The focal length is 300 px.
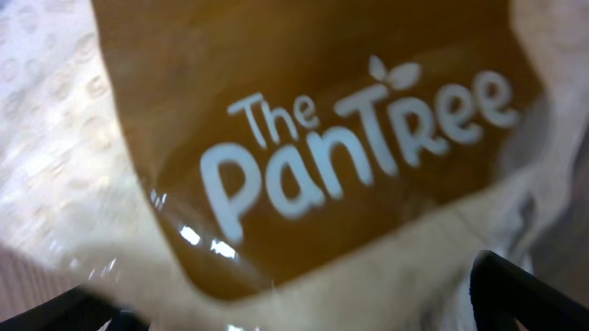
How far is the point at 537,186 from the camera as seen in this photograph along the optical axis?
0.316 feet

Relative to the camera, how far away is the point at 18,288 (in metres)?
0.12

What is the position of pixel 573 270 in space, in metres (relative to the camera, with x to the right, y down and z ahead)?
(0.107, 0.041, 0.114)

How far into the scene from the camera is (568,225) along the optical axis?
0.10 metres

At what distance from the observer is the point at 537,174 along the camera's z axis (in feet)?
0.31

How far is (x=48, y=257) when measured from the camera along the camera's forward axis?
110 mm

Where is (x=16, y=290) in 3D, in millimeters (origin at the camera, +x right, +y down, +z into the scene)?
(-112, 50, 119)

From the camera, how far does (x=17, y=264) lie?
112 mm

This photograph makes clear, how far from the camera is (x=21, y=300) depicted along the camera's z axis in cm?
12.2

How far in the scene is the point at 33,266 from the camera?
0.11 meters

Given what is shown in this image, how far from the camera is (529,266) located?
113mm

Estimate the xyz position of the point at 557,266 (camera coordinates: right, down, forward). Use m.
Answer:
(0.100, 0.039, 0.113)
